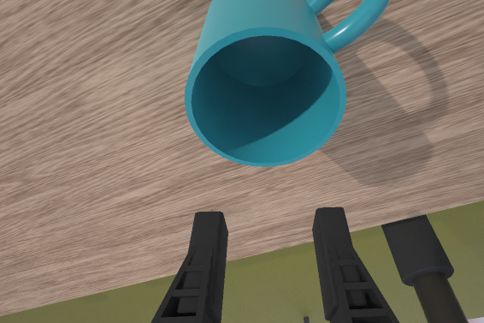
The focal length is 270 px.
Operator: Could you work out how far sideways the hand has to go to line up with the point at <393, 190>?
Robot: right by 0.15 meters
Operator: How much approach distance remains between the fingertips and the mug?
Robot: roughly 0.13 meters
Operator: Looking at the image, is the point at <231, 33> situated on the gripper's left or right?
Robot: left
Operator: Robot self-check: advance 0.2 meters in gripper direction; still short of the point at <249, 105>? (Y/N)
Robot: N
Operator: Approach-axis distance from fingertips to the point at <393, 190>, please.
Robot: roughly 0.14 meters
